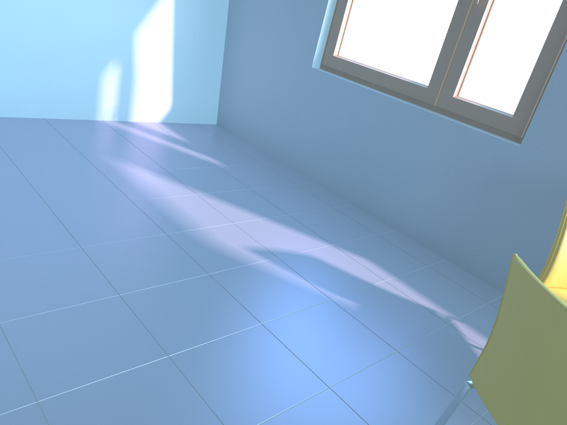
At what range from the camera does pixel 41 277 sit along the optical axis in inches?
69.1

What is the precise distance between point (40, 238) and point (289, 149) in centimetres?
195

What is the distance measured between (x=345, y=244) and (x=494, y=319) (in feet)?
2.61

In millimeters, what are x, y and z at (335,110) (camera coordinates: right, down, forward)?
(336, -659, 3186)

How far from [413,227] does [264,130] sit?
1424mm

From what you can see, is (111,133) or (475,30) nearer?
(475,30)

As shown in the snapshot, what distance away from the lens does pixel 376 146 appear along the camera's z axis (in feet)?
9.78

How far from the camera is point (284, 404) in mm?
1482

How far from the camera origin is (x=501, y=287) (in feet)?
8.26

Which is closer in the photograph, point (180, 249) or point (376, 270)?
point (180, 249)

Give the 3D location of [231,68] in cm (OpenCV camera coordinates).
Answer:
(-41, -114, 391)

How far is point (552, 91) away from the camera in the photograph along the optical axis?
2244 mm

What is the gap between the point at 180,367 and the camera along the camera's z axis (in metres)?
1.52

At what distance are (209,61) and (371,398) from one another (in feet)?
10.0

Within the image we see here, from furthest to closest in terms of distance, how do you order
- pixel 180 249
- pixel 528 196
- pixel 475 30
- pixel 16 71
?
pixel 16 71
pixel 475 30
pixel 528 196
pixel 180 249

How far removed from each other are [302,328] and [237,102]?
2480mm

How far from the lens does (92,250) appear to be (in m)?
1.99

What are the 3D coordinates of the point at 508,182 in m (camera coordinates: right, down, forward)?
(1.12, -0.15, 2.43)

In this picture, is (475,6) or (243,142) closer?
(475,6)

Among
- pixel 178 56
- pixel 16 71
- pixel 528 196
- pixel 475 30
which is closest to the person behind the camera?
pixel 528 196

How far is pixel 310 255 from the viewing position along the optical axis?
2395 millimetres

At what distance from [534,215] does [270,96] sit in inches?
79.0

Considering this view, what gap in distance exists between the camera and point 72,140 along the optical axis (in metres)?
3.03
